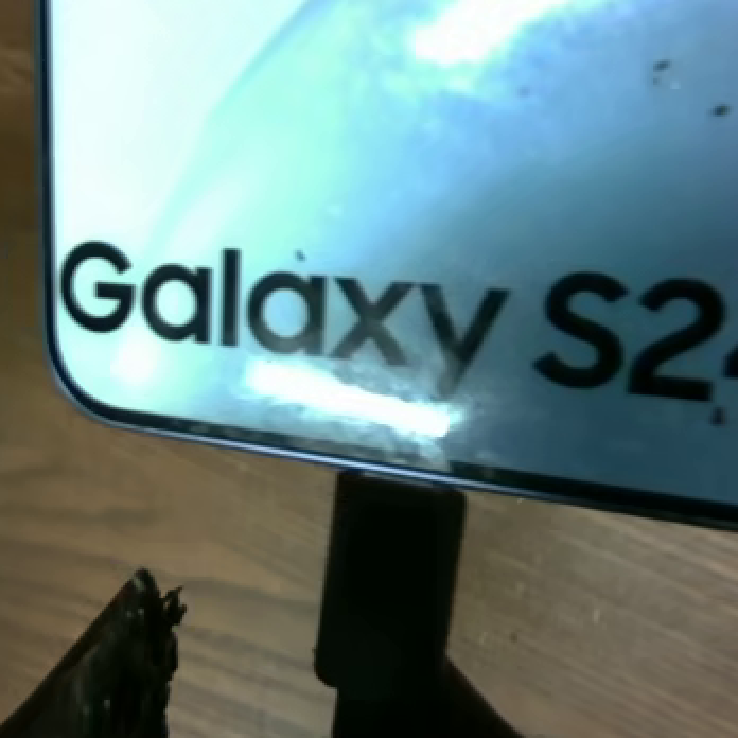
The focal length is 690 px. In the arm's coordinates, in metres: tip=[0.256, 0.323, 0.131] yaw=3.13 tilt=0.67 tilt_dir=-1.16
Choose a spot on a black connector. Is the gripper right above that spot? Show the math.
Black connector: pixel (397, 592)
Spot straight below the gripper: (405, 545)
Error right in the image ~ 0.020 m
Error up in the image ~ 0.007 m (measured in the arm's xy plane; from this camera angle, the point appears below the landing spot)
Image right, in the arm's axes = (cos(yaw), sin(yaw)) = (cos(3.13), sin(3.13)) = (-1.000, 0.012)
Image up, in the arm's axes = (-sin(yaw), cos(yaw)) = (-0.012, -1.000)
Move = error right * image right + error up * image up = 0.020 * (-1.000, 0.012) + 0.007 * (-0.012, -1.000) = (-0.020, -0.007) m
New position = tip + move = (0.256, 0.323) + (-0.020, -0.007) = (0.236, 0.316) m
Length of the move = sqrt((-0.020)**2 + (-0.007)**2) = 0.021 m
Lined up (within 0.02 m)? 0.021 >= 0.02, so no
